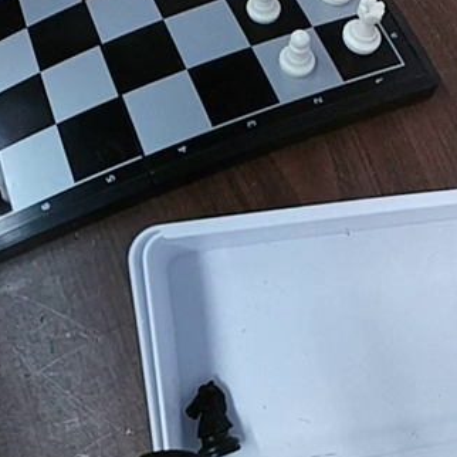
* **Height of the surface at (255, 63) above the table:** 1.7 centimeters
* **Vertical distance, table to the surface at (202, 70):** 1.7 centimeters
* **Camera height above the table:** 20.8 centimeters
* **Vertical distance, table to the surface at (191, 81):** 1.6 centimeters
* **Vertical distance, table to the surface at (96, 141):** 1.6 centimeters
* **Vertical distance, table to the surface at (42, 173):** 1.6 centimeters
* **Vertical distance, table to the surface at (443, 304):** 0.0 centimeters
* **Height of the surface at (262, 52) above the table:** 1.7 centimeters
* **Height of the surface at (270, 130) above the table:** 1.5 centimeters
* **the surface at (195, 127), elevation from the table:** 1.6 centimeters
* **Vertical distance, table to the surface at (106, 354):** 0.0 centimeters
